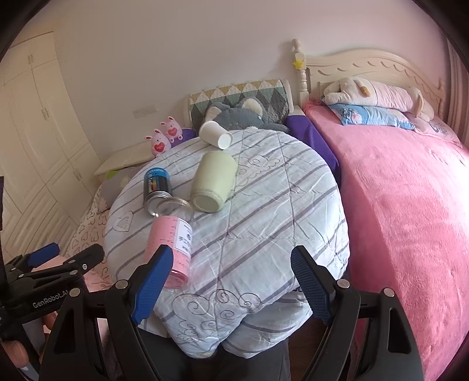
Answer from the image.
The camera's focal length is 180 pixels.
The beige cup near (215, 175) measures 7.0 cm across.
The estimated distance from the beige cup near (215, 175) to the white paper cup near (212, 132) is 23.4 cm.
The real-world distance between the striped quilt near (243, 300) and the grey plush near (249, 112) is approximately 100.4 cm.
